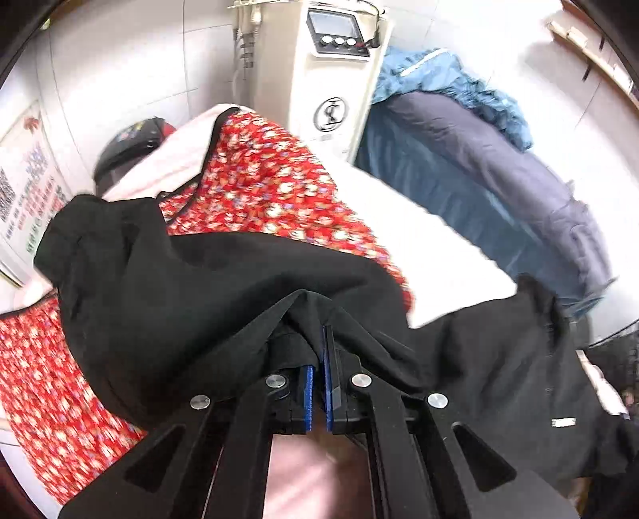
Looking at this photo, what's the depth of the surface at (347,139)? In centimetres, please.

84.3 cm

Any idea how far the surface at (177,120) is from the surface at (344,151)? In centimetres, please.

76.0 cm

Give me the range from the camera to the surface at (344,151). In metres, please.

0.892 m

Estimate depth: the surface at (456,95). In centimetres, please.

92.5 cm

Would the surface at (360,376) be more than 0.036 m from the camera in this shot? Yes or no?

Yes

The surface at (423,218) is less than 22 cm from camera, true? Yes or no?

No

